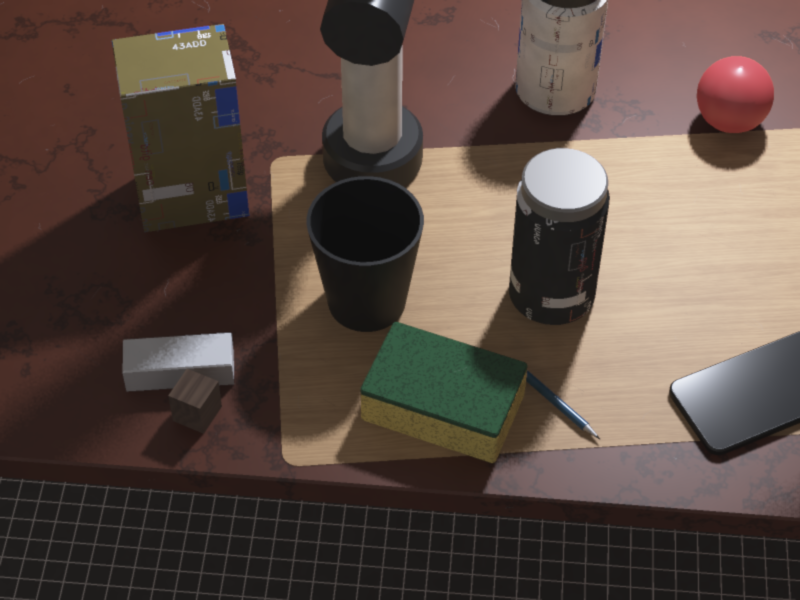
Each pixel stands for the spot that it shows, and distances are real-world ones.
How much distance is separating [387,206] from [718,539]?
0.881 meters

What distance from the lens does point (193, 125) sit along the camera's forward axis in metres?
1.349

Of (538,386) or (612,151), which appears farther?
(612,151)

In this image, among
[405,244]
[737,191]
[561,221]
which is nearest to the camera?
[561,221]

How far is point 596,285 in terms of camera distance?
4.480 feet

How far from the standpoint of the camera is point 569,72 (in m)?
1.473

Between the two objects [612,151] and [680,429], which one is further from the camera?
[612,151]

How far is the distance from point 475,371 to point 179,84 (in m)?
0.318

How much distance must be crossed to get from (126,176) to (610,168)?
1.378 feet

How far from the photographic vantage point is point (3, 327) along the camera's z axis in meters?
1.373

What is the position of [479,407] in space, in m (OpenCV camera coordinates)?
(0.060, 0.081, 1.276)

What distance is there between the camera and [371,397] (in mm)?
1287

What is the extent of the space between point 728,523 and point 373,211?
1.206 feet

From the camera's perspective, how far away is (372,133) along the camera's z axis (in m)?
1.425

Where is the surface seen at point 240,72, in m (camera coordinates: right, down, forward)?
(-0.146, -0.208, 1.555)

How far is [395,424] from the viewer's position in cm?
130.2

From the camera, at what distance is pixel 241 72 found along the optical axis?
1.555m

